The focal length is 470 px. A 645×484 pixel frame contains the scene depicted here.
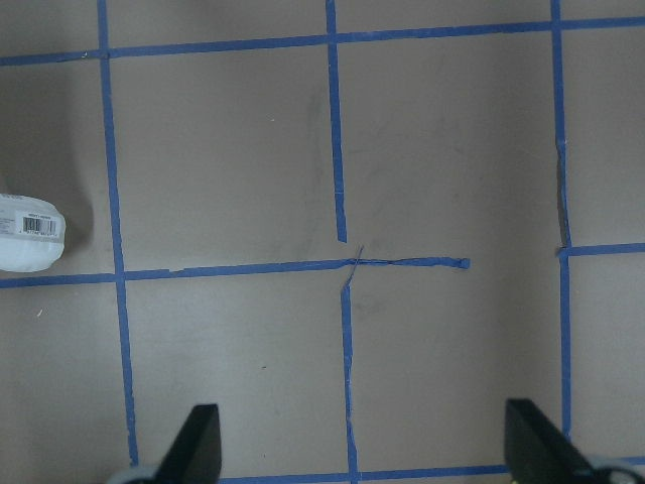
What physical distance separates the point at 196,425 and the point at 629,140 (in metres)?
0.54

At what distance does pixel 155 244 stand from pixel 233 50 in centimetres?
22.2

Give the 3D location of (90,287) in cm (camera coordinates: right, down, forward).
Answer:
(-25.5, 4.8, 51.1)

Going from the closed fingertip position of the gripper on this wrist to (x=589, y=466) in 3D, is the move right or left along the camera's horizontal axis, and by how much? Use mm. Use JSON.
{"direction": "right", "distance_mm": 51}

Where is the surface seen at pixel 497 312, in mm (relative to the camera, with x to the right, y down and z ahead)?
(189, 75, 510)

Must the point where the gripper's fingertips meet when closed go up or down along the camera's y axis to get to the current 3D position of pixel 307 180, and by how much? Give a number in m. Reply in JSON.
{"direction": "up", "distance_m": 0.125}

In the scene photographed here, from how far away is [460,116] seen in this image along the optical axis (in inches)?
19.50

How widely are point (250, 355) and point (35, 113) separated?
34.7cm

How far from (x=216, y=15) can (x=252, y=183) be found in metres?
0.18

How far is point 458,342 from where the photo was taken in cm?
51.3

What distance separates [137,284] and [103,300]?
0.138 feet

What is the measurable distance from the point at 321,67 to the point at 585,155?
29.5cm

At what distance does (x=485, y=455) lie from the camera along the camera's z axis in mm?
522

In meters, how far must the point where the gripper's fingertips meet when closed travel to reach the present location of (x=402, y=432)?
0.40

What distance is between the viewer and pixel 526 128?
496mm

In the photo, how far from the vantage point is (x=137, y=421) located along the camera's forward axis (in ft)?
1.71

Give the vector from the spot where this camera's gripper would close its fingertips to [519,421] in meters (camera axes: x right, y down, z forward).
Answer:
(0.044, -0.007, -0.027)

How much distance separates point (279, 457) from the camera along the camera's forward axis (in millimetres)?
523

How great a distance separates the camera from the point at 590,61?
19.29 inches

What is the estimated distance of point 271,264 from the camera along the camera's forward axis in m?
0.51

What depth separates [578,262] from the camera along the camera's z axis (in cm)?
50.5

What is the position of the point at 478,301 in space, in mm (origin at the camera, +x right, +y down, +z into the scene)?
(168, 64, 509)
